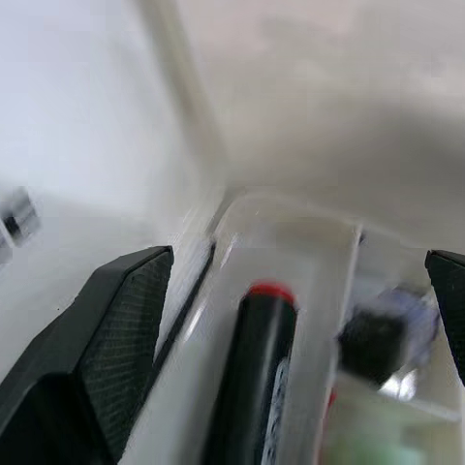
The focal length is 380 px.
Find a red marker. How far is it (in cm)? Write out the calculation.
Location: (252, 379)
Endpoints: (224, 372), (286, 381)
Size in the image = √((286 − 224)² + (381 − 372)²) = 63 px
True size ≈ 1.9 cm
Distance from the camera = focal length × true size / size in the image = 380 × 1.9 / 63 = 11.5 cm
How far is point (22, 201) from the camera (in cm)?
8.3
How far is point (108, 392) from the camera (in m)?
0.06
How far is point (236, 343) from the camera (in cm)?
12.0
